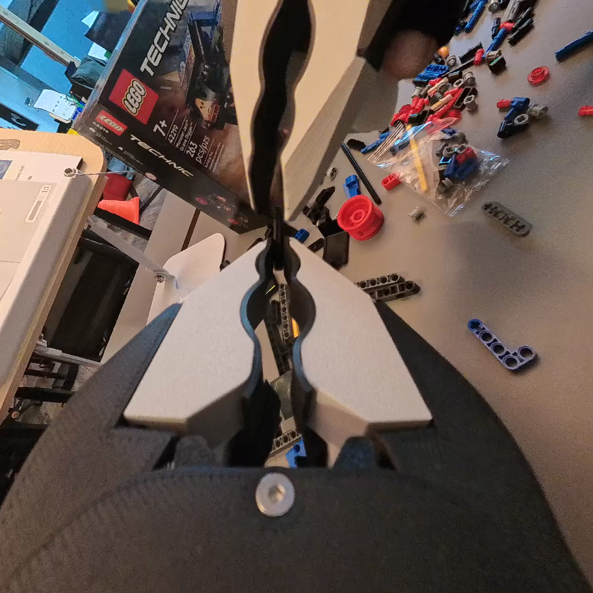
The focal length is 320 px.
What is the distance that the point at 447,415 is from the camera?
0.224 feet

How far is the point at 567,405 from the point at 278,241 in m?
0.151

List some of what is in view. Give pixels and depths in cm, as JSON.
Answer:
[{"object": "red wheel", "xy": [360, 216], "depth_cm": 25.2}, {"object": "blue L-beam", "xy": [501, 349], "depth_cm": 17.7}, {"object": "grey table", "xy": [574, 286], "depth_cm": 16.6}, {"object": "Lego box", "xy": [162, 82], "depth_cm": 24.1}, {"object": "parts bag", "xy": [439, 168], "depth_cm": 22.9}]

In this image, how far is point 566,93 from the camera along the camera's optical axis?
194 mm

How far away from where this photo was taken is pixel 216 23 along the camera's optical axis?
0.269 metres

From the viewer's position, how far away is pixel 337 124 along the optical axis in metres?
0.113

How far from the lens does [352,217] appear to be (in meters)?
0.256

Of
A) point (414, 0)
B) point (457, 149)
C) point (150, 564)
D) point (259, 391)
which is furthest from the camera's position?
point (259, 391)

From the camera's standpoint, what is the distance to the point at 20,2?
4394mm

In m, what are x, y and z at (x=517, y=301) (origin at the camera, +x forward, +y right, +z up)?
(0.179, 0.118, -0.001)

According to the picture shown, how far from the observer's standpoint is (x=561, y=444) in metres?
0.153

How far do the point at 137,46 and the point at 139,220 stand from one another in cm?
322.7

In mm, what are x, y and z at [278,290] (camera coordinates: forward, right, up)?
(296, -18, 8)

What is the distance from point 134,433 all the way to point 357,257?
0.723ft

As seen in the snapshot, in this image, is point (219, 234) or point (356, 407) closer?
point (356, 407)

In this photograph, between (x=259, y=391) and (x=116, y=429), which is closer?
(x=116, y=429)

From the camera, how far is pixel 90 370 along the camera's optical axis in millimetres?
2564
